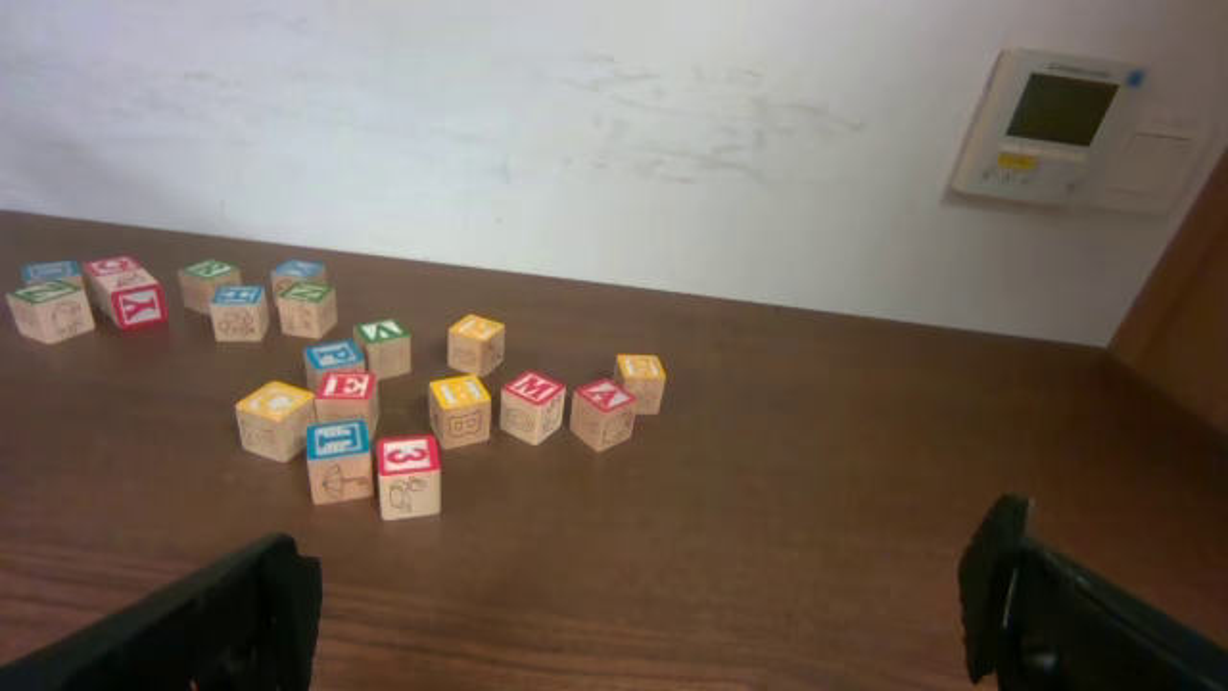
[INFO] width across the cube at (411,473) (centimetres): 3.1
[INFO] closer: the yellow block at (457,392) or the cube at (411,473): cube
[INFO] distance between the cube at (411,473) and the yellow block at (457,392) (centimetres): 7.6
